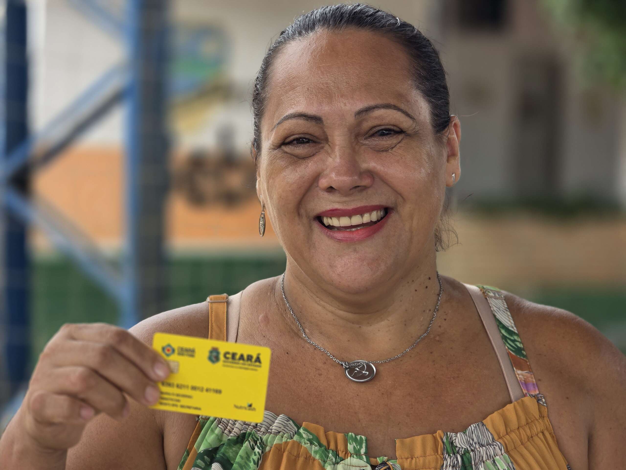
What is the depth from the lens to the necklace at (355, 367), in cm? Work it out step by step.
Opposite edges: (279, 289), (443, 289)
True size across the view ~ 12.9 cm
Size in the image = 443 - 279 = 164 px
Focal length ~ 2080 px
Distance = focal length * true size / size in the image = 2080 * 12.9 / 164 = 163.6 cm
